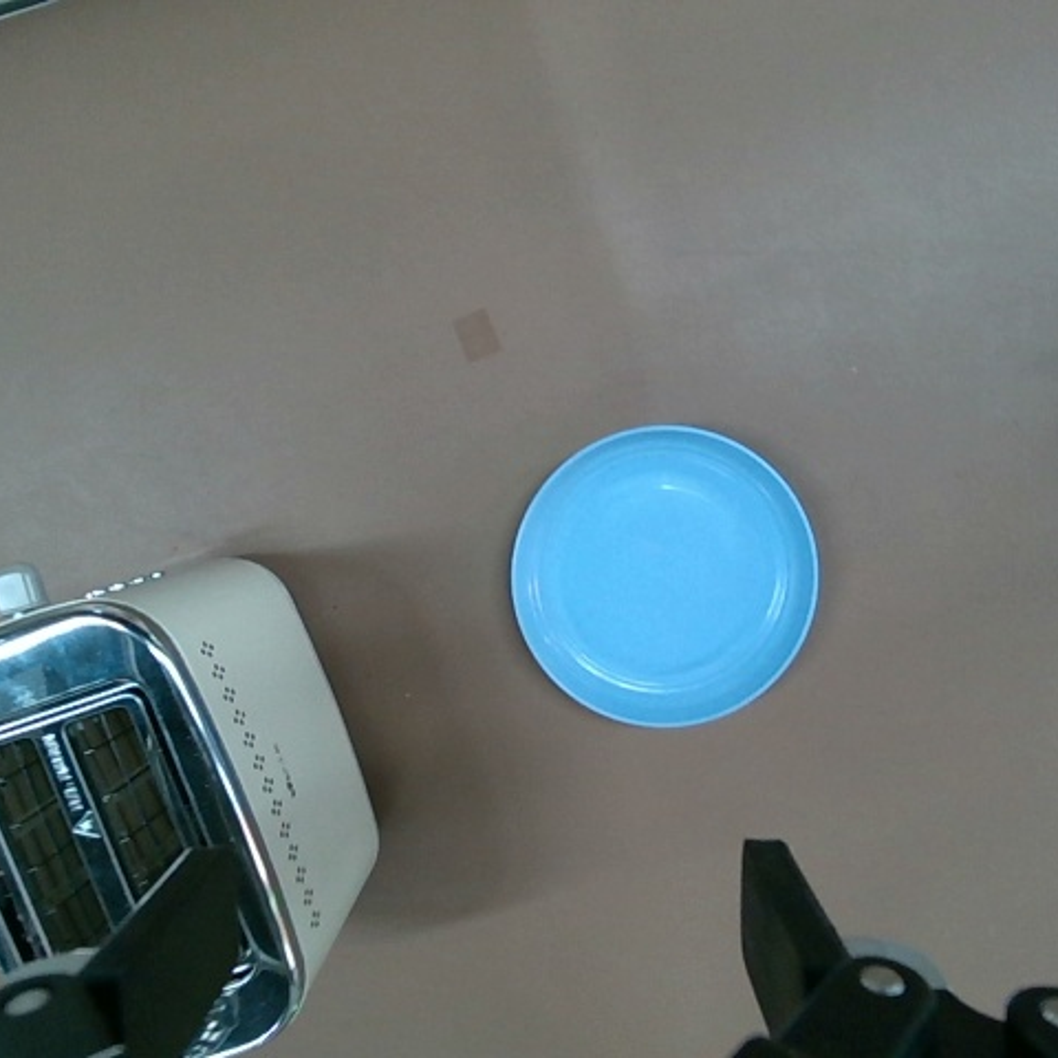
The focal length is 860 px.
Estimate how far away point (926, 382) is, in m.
0.56
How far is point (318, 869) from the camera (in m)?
0.48
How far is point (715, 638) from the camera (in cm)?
57.2
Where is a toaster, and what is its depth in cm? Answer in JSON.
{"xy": [142, 721], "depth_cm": 41.5}
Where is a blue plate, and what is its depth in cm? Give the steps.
Position in the image: (666, 545)
Endpoints: (512, 576), (816, 576)
Span in the image = 816 - 512 = 304 px
True span: about 19.8 cm
Depth = focal length * true span / span in the image = 860 * 19.8 / 304 = 56.0 cm
